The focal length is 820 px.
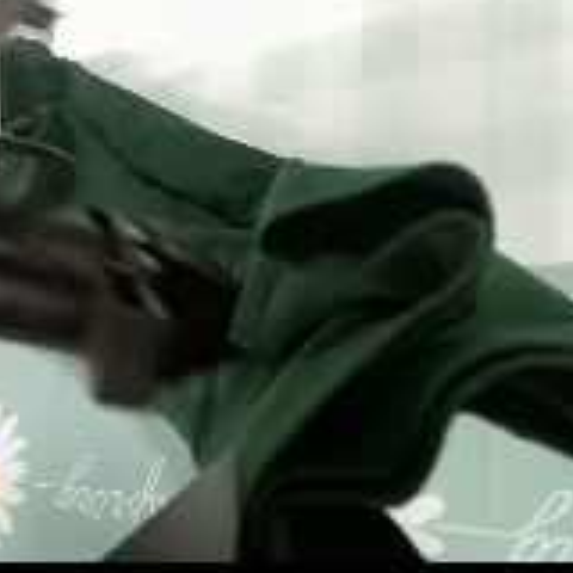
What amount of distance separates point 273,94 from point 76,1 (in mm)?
208

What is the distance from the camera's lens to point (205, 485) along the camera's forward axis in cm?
16.2

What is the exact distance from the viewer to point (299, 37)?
512 millimetres

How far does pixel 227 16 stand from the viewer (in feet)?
1.787

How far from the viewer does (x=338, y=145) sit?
1.595 ft

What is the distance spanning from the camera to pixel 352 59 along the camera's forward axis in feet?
1.608

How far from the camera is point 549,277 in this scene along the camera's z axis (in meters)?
0.411

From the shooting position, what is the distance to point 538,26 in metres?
0.435

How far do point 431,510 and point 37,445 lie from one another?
11.61 inches

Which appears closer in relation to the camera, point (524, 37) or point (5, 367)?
point (524, 37)

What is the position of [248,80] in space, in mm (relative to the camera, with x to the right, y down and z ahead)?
(-24, -132, 527)

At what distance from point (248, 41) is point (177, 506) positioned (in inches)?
16.95

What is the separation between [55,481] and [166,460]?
10.0cm

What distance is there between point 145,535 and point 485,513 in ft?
0.993

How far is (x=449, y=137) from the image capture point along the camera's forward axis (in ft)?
1.478

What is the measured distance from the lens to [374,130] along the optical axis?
0.475 metres

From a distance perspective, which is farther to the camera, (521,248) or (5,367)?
(5,367)

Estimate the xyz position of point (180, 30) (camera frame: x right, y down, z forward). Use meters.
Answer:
(-0.072, -0.175, 0.564)

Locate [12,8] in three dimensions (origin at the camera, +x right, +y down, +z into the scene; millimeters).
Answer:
(-221, -224, 660)

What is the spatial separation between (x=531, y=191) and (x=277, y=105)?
0.560 feet
